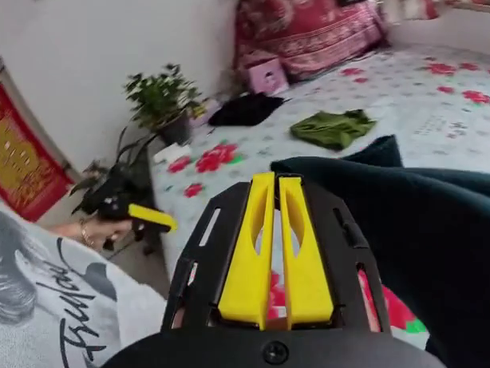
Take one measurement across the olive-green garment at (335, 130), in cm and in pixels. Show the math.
Actual size: about 28.9 cm
Endpoints: (291, 133), (369, 129)
Apparent size = sqrt((369 - 291)^2 + (133 - 129)^2) = 78 px
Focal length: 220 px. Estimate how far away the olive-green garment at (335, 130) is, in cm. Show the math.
Distance from the camera = focal length * actual size / apparent size = 220 * 28.9 / 78 = 81.5 cm
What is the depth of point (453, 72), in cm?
89.6
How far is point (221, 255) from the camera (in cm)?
7.5
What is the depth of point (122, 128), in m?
1.32
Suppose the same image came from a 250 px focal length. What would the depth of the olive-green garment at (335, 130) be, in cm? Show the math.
Distance from the camera = focal length * actual size / apparent size = 250 * 28.9 / 78 = 92.6 cm
